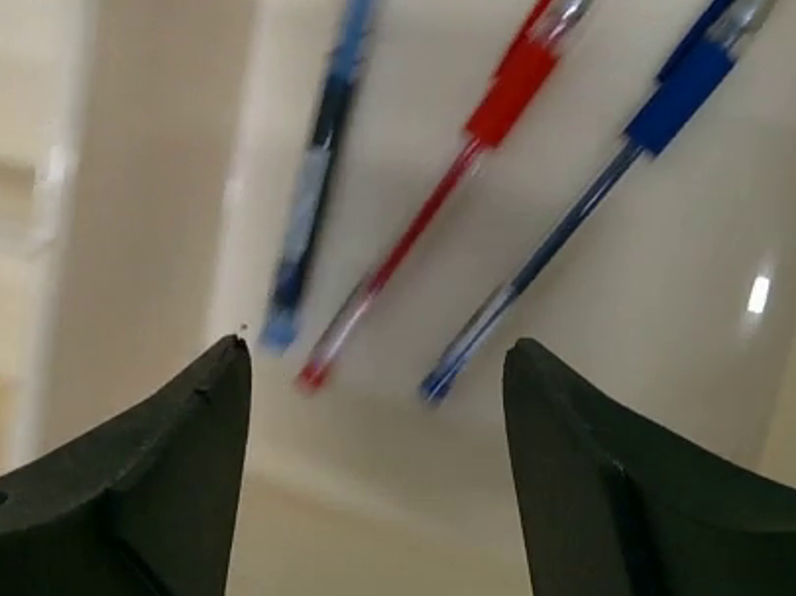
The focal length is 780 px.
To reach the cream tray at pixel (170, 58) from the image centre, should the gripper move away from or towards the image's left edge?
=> towards
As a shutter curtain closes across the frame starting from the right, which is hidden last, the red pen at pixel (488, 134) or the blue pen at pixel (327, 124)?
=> the blue pen
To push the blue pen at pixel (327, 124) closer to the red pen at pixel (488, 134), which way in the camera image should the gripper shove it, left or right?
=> right
